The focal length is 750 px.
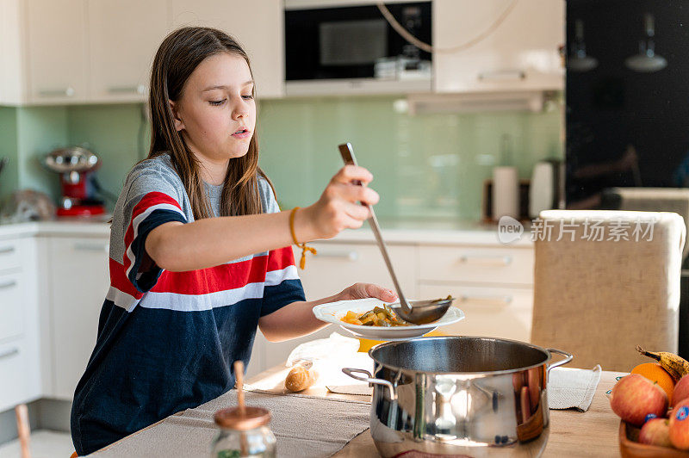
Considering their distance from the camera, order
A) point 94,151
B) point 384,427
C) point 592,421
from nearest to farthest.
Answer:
point 384,427 < point 592,421 < point 94,151

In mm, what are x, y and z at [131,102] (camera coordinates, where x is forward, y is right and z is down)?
(3676, -1042, -617)

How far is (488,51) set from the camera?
288 centimetres

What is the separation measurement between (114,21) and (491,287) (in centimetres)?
202

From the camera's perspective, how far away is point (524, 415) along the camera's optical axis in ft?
2.61

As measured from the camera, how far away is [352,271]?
289cm

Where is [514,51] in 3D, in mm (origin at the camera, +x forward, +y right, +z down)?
(2865, 648, -678)

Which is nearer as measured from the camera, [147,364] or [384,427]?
[384,427]

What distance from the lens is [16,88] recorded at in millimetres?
3486

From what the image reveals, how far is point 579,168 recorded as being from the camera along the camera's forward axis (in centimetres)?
237

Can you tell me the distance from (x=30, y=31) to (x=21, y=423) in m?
3.32

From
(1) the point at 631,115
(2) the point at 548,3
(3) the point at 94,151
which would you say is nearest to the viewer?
(1) the point at 631,115

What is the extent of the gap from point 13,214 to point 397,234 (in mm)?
1804

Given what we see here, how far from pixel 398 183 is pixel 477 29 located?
2.68 feet

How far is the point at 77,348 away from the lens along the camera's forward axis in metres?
3.27

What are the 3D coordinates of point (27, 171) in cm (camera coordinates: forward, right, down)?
(360, -152, -27)

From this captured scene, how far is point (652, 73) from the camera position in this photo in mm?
2254

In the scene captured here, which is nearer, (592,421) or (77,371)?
(592,421)

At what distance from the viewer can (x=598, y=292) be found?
1.78m

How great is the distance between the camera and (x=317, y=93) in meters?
3.09

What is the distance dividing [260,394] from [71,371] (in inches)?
94.7

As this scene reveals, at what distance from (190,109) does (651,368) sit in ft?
2.72

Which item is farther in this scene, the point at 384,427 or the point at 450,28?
the point at 450,28
